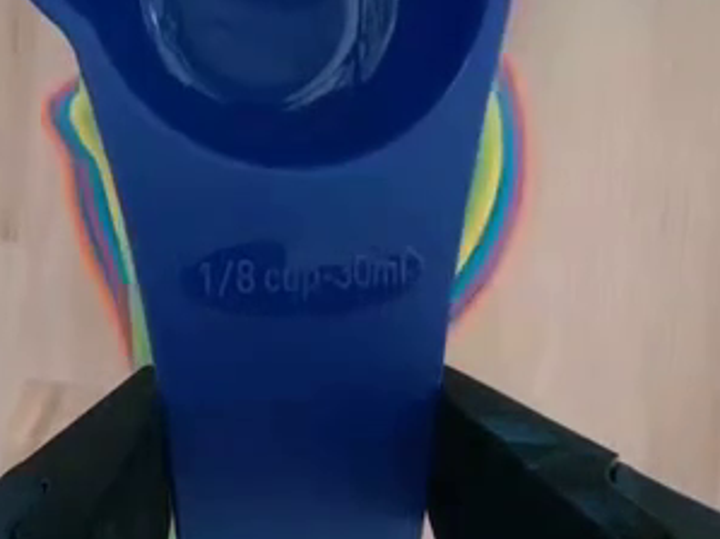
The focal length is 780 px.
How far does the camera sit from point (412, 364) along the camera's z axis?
9.2cm

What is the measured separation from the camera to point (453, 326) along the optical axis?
203 millimetres

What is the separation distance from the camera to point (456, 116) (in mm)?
82

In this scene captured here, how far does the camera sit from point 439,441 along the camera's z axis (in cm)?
9.7

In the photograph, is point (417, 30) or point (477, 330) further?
point (477, 330)

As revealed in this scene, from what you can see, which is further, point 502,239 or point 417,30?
point 502,239

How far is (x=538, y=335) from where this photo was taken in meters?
0.21

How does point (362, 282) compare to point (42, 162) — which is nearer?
point (362, 282)

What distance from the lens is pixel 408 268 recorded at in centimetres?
8.7

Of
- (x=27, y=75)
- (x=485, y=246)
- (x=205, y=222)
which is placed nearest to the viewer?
(x=205, y=222)

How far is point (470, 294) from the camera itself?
203mm

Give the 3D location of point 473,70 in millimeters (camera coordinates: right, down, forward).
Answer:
(11, -20, 81)

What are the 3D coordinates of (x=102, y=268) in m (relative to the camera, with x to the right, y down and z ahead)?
(-0.063, 0.000, 0.185)

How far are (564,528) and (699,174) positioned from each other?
6.42 inches

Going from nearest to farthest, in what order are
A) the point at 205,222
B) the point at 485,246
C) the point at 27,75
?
the point at 205,222 → the point at 27,75 → the point at 485,246

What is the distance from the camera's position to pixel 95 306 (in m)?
0.19

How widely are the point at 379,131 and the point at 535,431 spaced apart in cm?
3.6

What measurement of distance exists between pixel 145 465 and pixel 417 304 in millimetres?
34

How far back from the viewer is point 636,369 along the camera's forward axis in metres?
0.21

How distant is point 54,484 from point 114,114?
0.04m

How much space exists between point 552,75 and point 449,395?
5.11 inches

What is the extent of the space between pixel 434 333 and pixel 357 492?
23 mm

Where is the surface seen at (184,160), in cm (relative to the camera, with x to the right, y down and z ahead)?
(-1.8, -1.1, 7.8)
